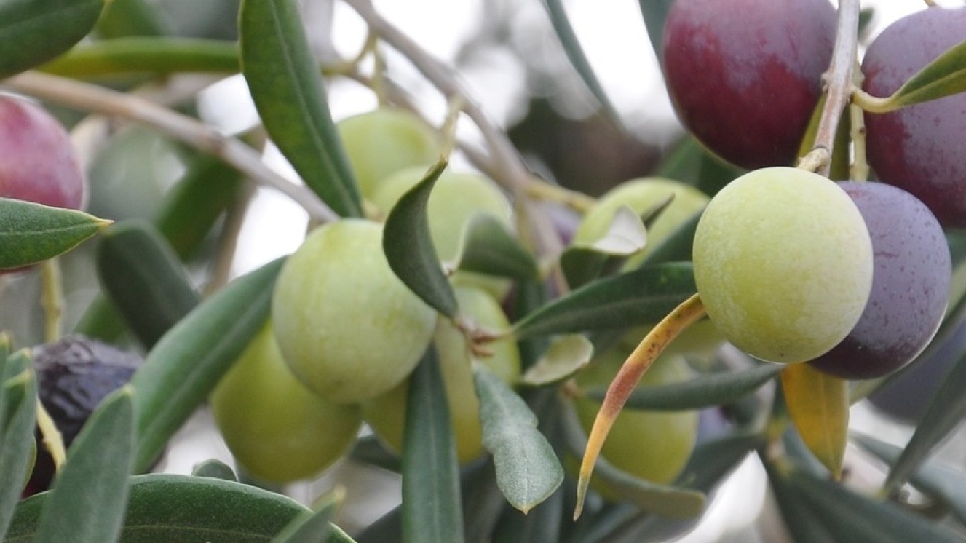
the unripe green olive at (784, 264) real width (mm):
19
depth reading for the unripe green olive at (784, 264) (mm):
246
